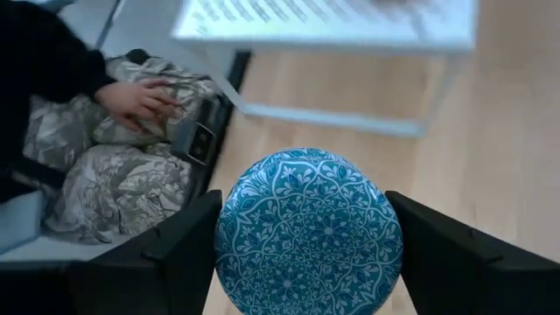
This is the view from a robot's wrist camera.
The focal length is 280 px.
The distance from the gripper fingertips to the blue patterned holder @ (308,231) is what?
About 0.026 m.
